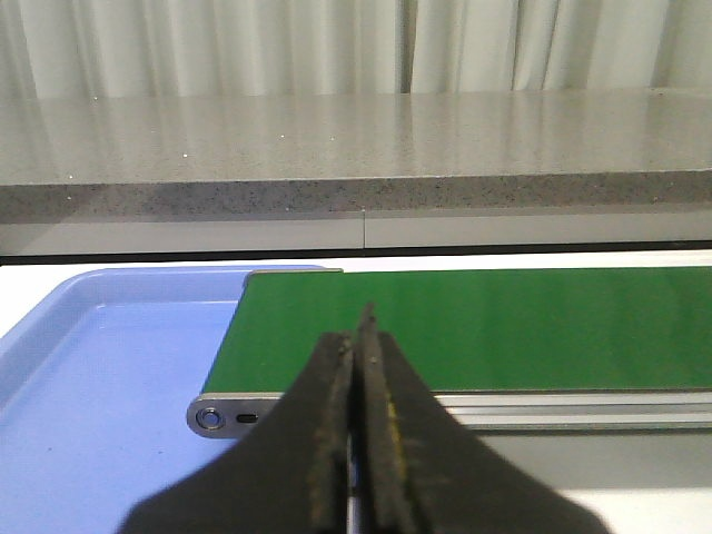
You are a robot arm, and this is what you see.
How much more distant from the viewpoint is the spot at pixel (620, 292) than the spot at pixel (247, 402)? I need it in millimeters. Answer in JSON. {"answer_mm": 99}
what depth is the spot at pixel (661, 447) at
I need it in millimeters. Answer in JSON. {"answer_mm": 348}
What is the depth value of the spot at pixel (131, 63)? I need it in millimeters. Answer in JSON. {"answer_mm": 1077}
